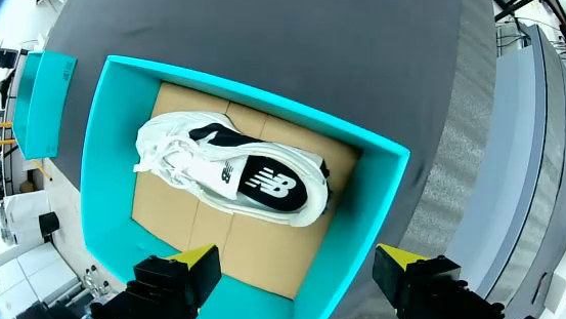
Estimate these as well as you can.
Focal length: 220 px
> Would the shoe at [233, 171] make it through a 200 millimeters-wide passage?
Yes.
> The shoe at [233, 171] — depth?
~22.2 centimeters.
